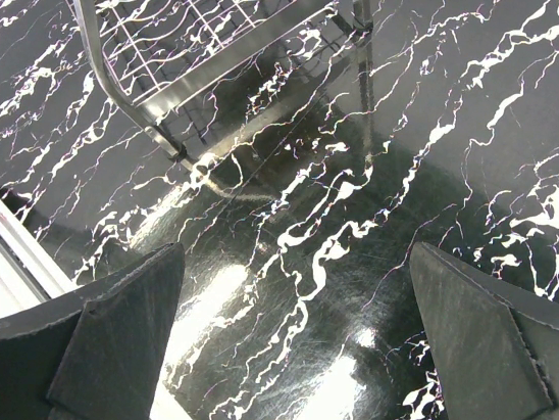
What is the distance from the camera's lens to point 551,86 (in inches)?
14.74

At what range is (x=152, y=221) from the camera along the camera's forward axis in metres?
0.438

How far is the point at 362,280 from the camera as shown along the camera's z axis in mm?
365

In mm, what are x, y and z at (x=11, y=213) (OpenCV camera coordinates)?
(-319, 3, 490)

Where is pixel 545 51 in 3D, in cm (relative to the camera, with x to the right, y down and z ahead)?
(27.2, -16.2, 38.7)

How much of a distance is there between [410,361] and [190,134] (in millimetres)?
328

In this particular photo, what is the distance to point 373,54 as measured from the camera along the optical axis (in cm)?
43.5

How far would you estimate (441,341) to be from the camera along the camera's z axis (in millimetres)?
116

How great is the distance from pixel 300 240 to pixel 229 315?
9.8 centimetres

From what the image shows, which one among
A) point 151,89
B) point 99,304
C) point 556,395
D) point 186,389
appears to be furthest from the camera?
point 151,89

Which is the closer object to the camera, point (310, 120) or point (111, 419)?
point (111, 419)

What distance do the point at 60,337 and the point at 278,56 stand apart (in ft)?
1.446

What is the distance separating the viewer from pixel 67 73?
540 mm

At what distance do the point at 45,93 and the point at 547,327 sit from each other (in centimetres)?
61.6

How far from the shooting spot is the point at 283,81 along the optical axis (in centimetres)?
45.2

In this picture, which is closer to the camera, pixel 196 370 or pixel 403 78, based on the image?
pixel 196 370

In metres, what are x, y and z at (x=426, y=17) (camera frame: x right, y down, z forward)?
(0.165, -0.215, 0.432)

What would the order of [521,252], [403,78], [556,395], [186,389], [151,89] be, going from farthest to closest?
[151,89] → [403,78] → [186,389] → [521,252] → [556,395]

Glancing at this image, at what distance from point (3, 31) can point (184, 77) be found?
39.9cm

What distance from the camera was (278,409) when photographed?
13.79 inches

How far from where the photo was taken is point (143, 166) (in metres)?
0.463

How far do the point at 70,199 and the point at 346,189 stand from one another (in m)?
0.319

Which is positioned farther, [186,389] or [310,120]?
[310,120]
